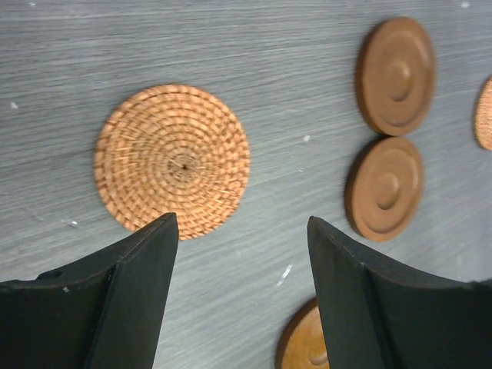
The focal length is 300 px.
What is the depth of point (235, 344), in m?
0.259
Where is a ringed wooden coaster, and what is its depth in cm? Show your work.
Pixel: (385, 184)
Endpoints: (368, 238), (401, 137)
Apparent span = sqrt((401 - 368)^2 + (238 - 137)^2) = 106 px
Actual span ≈ 10.6 cm
Distance from the camera = focal length * actual span / apparent span = 300 * 10.6 / 106 = 30.0 cm
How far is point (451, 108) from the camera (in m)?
0.354
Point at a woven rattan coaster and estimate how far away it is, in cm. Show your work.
Pixel: (173, 147)
Endpoints: (96, 147), (248, 173)
Apparent span = sqrt((248 - 96)^2 + (173 - 147)^2) = 154 px
Actual span ≈ 10.5 cm
Distance from the camera = focal length * actual span / apparent span = 300 * 10.5 / 154 = 20.5 cm
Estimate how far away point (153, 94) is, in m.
0.190
